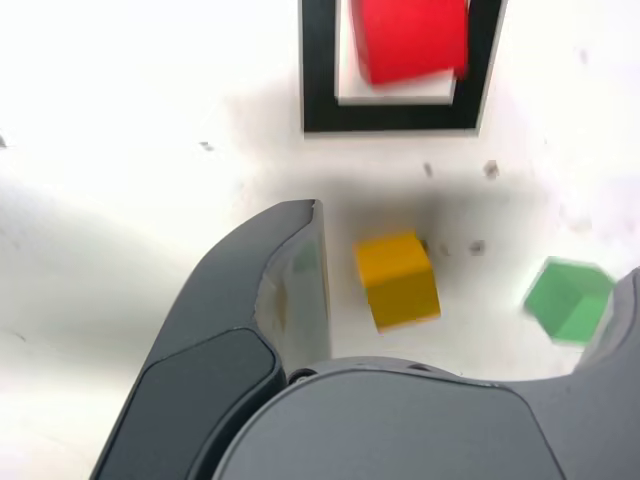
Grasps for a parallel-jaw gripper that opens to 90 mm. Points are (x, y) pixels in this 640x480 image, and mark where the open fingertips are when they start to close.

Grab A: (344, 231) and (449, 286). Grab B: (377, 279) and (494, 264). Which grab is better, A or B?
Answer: A

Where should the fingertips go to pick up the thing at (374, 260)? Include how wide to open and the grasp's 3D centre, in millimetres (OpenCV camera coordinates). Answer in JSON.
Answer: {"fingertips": [[345, 282], [440, 257]], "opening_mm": 62, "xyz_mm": [48, 19, 251]}

